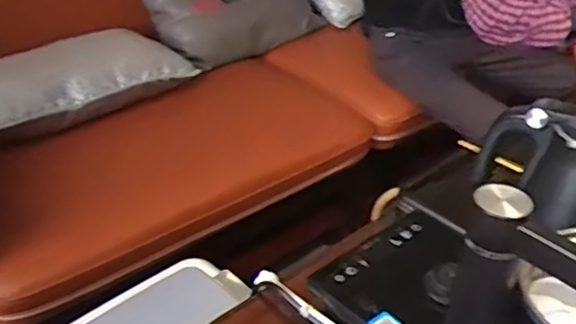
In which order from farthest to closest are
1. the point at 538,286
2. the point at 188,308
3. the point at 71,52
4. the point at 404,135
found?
the point at 404,135 → the point at 71,52 → the point at 188,308 → the point at 538,286

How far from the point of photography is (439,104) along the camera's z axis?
144.6 centimetres

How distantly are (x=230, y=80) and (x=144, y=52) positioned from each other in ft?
0.752

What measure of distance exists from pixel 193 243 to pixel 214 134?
0.830 ft

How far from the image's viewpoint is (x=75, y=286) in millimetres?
971

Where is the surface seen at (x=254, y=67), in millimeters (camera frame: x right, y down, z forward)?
(-83, -231, 1498)

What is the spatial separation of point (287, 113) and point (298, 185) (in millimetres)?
201

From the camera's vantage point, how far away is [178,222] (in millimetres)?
1074

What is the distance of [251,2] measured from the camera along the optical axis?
1535 mm

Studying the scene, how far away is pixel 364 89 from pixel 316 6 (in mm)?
337

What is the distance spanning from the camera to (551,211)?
712mm

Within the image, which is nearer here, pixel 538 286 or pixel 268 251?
pixel 538 286

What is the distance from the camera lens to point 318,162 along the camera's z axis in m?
1.295

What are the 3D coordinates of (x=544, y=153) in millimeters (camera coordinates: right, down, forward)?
(294, -10, 711)

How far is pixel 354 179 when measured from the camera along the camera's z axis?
1.512m

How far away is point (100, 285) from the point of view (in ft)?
3.282

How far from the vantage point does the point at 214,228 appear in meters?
1.145

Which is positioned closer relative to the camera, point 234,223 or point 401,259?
point 401,259

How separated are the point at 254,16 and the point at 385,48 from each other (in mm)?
340

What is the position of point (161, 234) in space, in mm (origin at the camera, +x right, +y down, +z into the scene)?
(-218, 125, 1051)

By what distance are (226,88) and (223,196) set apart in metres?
0.341

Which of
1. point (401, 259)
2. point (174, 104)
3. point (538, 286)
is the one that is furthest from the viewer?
point (174, 104)
